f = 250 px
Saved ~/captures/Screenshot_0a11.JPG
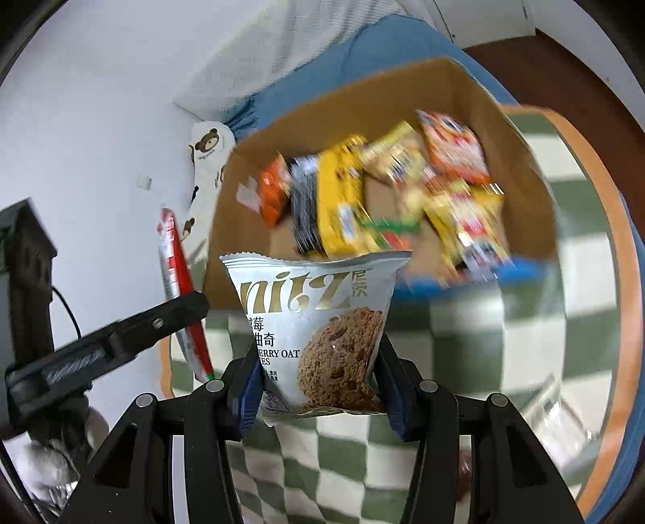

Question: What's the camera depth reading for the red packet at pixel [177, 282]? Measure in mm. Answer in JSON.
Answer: {"result_mm": 149}

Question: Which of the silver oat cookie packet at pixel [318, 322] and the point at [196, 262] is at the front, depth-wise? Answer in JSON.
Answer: {"result": "silver oat cookie packet at pixel [318, 322]"}

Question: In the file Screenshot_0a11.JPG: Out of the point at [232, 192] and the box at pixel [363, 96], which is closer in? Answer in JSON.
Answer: {"result": "box at pixel [363, 96]"}

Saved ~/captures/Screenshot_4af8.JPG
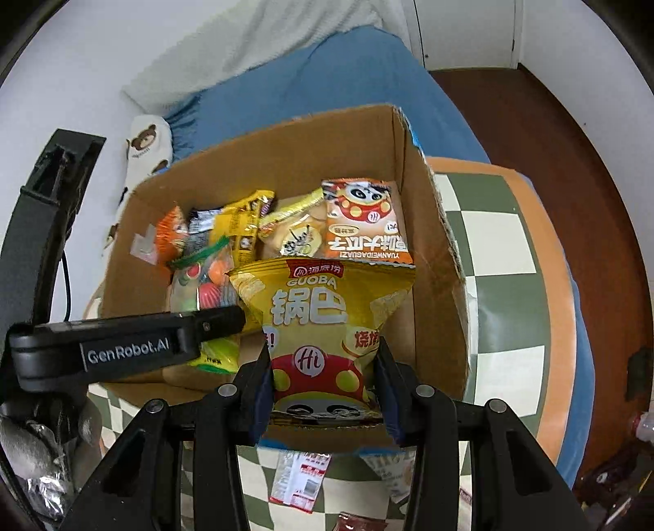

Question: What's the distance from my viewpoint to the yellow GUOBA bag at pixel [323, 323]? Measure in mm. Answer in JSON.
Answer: {"result_mm": 91}

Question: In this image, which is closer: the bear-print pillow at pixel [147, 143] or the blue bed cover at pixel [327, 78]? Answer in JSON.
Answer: {"result": "blue bed cover"}

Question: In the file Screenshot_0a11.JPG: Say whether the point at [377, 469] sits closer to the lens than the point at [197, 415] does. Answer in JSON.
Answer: {"result": false}

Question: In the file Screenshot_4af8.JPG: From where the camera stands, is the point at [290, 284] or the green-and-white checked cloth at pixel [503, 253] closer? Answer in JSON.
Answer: {"result": "point at [290, 284]"}

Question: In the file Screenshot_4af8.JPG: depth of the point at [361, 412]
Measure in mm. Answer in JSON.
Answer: {"result_mm": 86}

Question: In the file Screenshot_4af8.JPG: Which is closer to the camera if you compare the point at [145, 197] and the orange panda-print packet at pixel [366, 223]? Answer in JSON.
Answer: {"result": "orange panda-print packet at pixel [366, 223]"}

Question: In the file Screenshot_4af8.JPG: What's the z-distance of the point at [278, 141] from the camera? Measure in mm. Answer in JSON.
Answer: {"result_mm": 213}

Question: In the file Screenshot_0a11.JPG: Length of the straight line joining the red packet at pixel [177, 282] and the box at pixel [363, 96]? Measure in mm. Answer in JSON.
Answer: {"result_mm": 292}

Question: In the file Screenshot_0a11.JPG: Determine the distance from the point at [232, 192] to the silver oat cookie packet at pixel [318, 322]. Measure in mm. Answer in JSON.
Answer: {"result_mm": 314}

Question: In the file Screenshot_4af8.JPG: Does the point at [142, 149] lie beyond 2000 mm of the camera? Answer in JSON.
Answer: {"result": false}

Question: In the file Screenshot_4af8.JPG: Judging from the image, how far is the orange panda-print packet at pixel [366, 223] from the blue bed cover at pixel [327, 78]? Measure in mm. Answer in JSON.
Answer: {"result_mm": 932}

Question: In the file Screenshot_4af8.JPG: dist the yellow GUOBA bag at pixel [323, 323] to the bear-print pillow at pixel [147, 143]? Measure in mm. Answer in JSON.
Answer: {"result_mm": 1432}

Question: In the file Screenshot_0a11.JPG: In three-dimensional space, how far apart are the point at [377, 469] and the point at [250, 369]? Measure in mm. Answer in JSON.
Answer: {"result_mm": 289}

